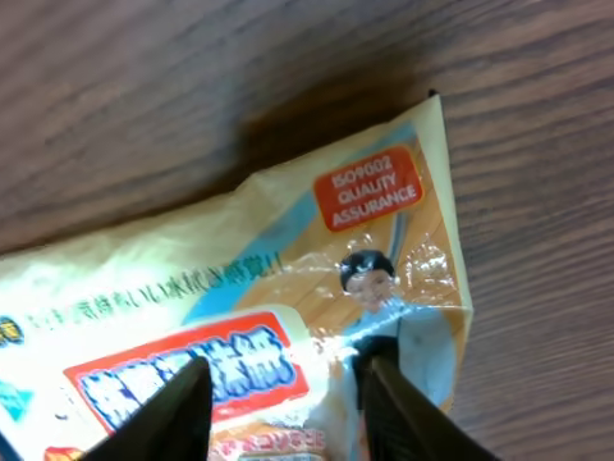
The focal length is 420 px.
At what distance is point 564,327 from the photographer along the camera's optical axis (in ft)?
0.56

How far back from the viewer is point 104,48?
0.13 m

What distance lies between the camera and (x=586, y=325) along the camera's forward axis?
0.17 m

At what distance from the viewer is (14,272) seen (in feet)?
0.48

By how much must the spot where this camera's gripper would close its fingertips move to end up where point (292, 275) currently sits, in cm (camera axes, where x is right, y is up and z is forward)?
(0.0, 2.0, 3.5)

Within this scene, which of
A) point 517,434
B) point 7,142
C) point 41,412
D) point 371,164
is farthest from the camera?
point 517,434

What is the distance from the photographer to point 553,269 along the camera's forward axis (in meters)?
0.16

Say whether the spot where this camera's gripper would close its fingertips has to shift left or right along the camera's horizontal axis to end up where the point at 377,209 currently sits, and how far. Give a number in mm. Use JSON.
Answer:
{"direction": "right", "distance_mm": 26}

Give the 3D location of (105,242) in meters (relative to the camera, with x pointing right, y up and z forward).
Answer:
(-0.070, -0.004, 0.140)

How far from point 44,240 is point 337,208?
0.12m

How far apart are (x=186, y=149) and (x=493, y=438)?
19.0 cm

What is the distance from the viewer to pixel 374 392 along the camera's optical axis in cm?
8.7

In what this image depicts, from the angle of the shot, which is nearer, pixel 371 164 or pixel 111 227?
pixel 371 164

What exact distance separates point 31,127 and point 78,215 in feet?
0.12

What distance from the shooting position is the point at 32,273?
143mm

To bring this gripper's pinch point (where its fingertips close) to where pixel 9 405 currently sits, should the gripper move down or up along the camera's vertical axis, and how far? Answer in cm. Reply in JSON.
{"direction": "down", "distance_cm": 3.9}

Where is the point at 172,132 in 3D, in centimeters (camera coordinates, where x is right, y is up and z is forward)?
(-4.7, 3.4, 14.2)

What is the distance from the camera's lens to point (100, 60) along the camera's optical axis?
132mm

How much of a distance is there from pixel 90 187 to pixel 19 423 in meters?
0.11

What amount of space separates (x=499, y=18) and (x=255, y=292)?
0.365 feet

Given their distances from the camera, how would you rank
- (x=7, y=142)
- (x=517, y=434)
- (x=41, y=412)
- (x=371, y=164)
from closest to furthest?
1. (x=371, y=164)
2. (x=7, y=142)
3. (x=41, y=412)
4. (x=517, y=434)

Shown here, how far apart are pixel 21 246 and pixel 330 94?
13.6cm

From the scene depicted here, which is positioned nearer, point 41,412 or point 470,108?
point 470,108

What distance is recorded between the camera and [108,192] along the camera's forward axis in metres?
0.15

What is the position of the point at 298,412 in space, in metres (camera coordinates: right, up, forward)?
(-0.003, -0.064, 0.147)

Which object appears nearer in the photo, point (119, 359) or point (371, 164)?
point (371, 164)

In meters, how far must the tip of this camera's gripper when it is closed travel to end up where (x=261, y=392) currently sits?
0.06
